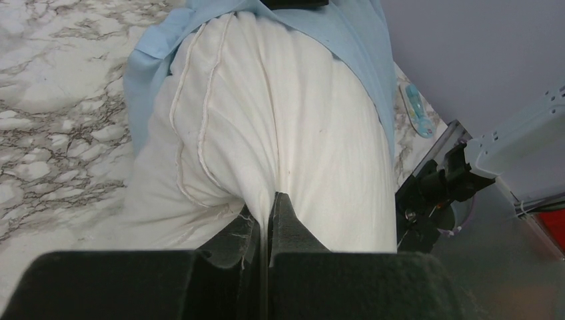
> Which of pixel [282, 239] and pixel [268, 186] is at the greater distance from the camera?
Pixel [268, 186].
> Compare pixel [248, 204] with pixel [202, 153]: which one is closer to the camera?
Pixel [248, 204].
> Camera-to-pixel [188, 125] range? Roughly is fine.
Approximately 17cm.
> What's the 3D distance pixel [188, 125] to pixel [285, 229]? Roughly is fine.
Approximately 10cm.
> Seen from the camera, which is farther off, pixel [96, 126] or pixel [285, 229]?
Pixel [96, 126].
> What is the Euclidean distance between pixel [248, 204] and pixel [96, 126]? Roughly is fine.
Approximately 37cm.
